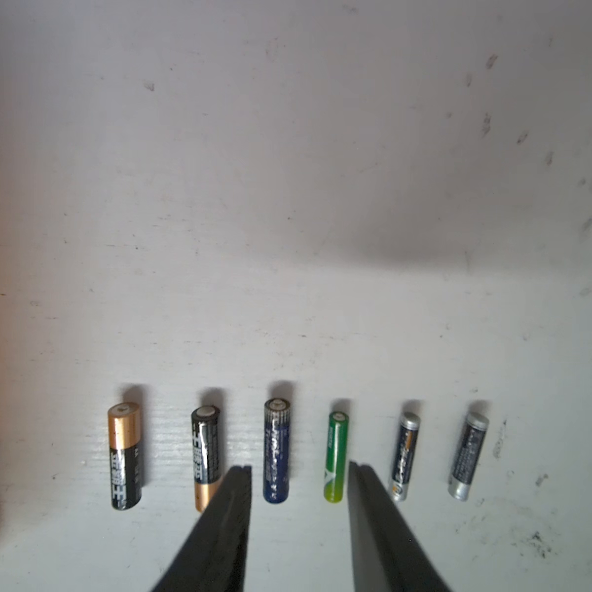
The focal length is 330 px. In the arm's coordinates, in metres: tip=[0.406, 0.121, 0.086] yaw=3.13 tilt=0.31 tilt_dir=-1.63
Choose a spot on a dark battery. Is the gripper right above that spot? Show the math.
Dark battery: at (277, 405)
Spot straight below the gripper: (294, 378)
Error right in the image ≈ -0.008 m
Error up in the image ≈ -0.010 m
Image right, in the arm's axes = (cos(yaw), sin(yaw)) = (cos(3.13), sin(3.13)) = (-1.000, 0.012)
Image up, in the arm's axes = (-sin(yaw), cos(yaw)) = (-0.012, -1.000)
Move = error right × image right + error up × image up = -0.008 × (-1.000, 0.012) + (-0.010) × (-0.012, -1.000) = (0.008, 0.010) m
Goal = tip + move = (0.406, 0.121) + (0.008, 0.010) = (0.414, 0.131) m
Length of the move = √(0.008² + 0.010²) = 0.013 m
Lined up (within 0.02 m)? 0.013 < 0.02, so yes
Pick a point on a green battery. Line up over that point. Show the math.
Green battery: at (337, 451)
Spot straight below the gripper: (294, 378)
Error right in the image ≈ 0.021 m
Error up in the image ≈ -0.032 m
Image right, in the arm's axes = (cos(yaw), sin(yaw)) = (cos(3.13), sin(3.13)) = (-1.000, 0.012)
Image up, in the arm's axes = (-sin(yaw), cos(yaw)) = (-0.012, -1.000)
Move = error right × image right + error up × image up = 0.021 × (-1.000, 0.012) + (-0.032) × (-0.012, -1.000) = (-0.021, 0.032) m
Goal = tip + move = (0.406, 0.121) + (-0.021, 0.032) = (0.385, 0.153) m
Length of the move = √((-0.021)² + 0.032²) = 0.038 m
Already lined up (within 0.02 m)? 0.038 ≥ 0.02, so no
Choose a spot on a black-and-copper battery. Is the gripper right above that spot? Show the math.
Black-and-copper battery: at (126, 412)
Spot straight below the gripper: (294, 378)
Error right in the image ≈ -0.081 m
Error up in the image ≈ -0.012 m
Image right, in the arm's axes = (cos(yaw), sin(yaw)) = (cos(3.13), sin(3.13)) = (-1.000, 0.012)
Image up, in the arm's axes = (-sin(yaw), cos(yaw)) = (-0.012, -1.000)
Move = error right × image right + error up × image up = -0.081 × (-1.000, 0.012) + (-0.012) × (-0.012, -1.000) = (0.081, 0.011) m
Goal = tip + move = (0.406, 0.121) + (0.081, 0.011) = (0.487, 0.132) m
Length of the move = √(0.081² + 0.011²) = 0.082 m
Lined up (within 0.02 m)? 0.082 ≥ 0.02, so no
